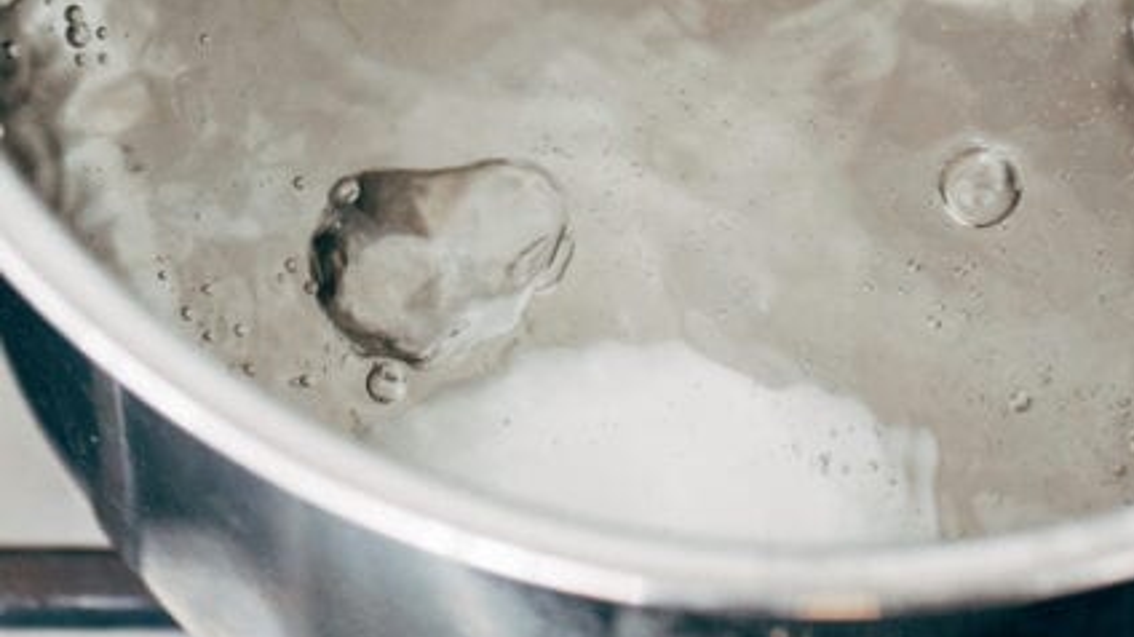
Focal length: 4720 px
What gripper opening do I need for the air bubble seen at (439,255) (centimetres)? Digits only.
2.6
